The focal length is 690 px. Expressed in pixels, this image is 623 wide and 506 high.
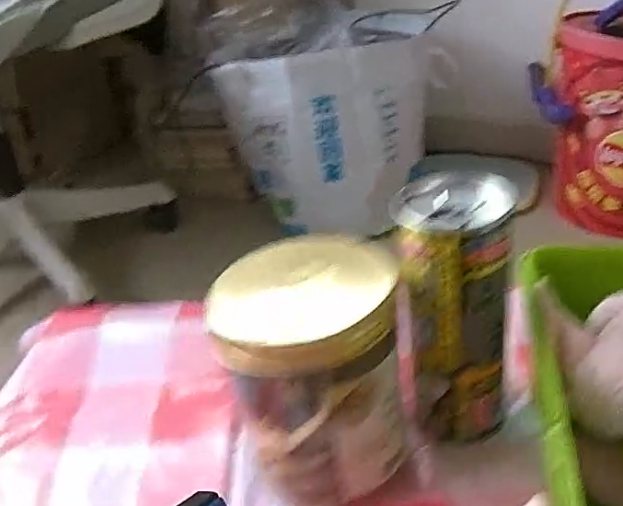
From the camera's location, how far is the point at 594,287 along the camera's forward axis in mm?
375

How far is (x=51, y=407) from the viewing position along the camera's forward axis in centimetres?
41.5

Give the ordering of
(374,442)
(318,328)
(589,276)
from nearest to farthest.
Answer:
1. (318,328)
2. (374,442)
3. (589,276)

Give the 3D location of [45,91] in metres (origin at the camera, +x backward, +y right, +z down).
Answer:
(-1.556, -0.654, -0.399)

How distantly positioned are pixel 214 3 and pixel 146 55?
25.7cm

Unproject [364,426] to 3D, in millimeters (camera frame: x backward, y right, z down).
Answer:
(-292, 22, 75)

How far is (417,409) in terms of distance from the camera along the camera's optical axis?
1.147 feet

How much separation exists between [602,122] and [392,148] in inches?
13.49

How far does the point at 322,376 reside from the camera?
10.77 inches

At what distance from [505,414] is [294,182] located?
807 mm

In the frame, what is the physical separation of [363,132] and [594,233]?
42.5cm

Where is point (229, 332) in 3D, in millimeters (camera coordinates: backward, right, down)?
(-277, -33, 31)

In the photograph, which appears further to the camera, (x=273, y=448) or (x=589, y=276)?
(x=589, y=276)

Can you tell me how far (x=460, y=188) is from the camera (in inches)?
12.31

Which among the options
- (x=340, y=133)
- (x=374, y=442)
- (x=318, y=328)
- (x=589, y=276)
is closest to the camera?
(x=318, y=328)

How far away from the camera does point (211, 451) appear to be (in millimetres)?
363

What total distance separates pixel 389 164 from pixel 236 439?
81.8cm

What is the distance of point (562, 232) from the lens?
1114mm

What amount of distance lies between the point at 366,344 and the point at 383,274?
1.40 inches

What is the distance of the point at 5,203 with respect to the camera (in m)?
1.132

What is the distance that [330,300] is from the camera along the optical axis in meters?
0.285

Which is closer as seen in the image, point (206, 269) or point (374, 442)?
point (374, 442)

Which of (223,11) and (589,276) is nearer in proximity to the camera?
(589,276)
